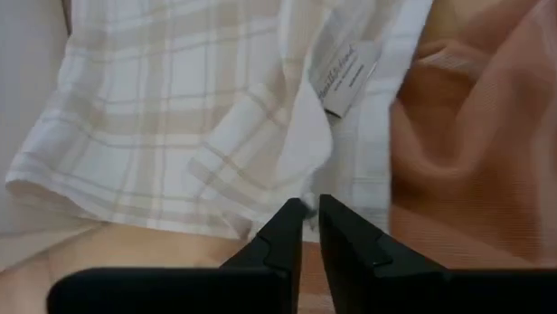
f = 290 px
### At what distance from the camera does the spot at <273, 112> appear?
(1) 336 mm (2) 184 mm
2

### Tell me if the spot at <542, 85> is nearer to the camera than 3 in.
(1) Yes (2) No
2

